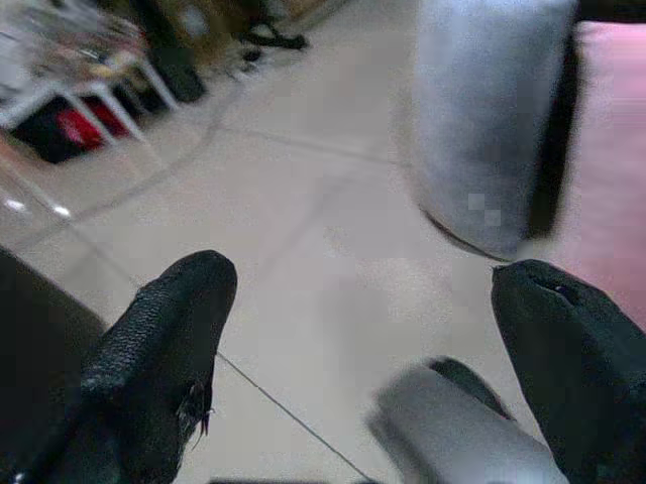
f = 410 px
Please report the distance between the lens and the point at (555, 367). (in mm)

75 millimeters

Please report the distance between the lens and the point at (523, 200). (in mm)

635 millimeters

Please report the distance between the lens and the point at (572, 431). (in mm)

71 millimeters

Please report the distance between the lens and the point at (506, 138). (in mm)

565 millimeters

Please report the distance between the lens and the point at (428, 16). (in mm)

590 millimeters

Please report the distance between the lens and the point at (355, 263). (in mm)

818 millimeters

